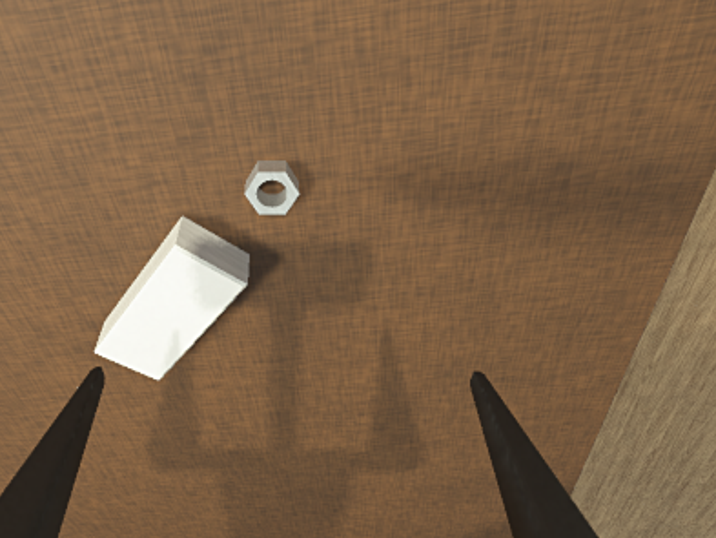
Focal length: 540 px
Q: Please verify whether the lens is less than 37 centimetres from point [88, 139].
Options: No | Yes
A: Yes
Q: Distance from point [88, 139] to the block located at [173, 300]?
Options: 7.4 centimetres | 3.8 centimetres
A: 7.4 centimetres
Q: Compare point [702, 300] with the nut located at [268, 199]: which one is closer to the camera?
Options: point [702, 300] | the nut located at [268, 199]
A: the nut located at [268, 199]
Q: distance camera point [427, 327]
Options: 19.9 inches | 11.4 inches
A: 11.4 inches
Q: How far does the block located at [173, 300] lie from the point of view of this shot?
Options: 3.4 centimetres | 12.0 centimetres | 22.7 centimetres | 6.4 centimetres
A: 22.7 centimetres
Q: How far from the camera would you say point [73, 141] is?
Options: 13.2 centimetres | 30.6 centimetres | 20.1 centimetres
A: 20.1 centimetres
